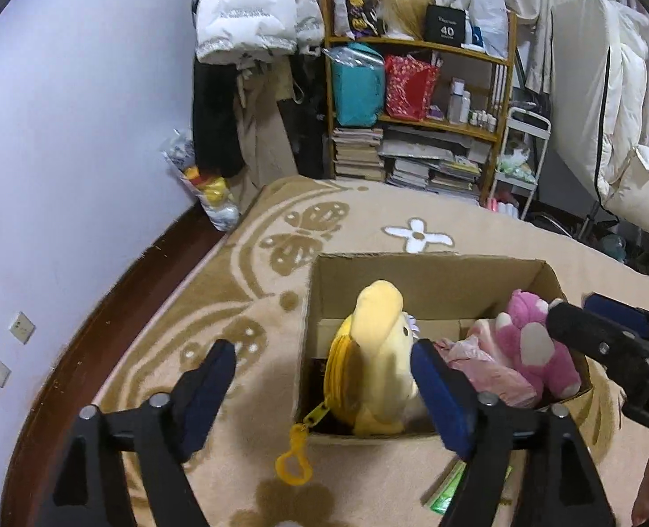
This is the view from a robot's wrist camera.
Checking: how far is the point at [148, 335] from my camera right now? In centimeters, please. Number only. 32.4
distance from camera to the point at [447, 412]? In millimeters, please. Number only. 72
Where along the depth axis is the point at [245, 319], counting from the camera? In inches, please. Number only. 12.7
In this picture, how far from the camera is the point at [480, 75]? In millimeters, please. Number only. 848
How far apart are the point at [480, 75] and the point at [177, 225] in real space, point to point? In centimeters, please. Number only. 152.1
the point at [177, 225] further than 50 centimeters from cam Yes
